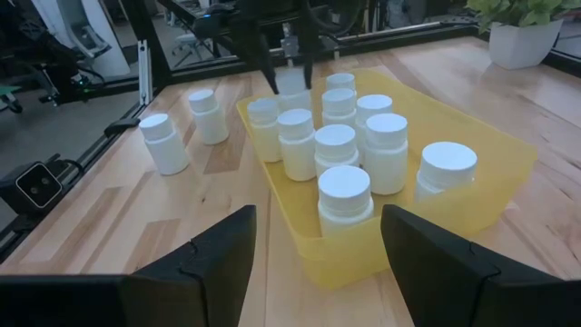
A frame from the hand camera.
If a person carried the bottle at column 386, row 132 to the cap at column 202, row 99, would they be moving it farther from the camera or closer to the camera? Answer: farther
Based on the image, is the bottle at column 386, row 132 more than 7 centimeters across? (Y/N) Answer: N
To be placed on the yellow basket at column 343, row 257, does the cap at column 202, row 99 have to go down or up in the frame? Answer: down
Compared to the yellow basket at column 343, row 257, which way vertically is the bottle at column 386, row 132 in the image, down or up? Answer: up
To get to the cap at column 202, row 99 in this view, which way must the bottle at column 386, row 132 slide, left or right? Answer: left
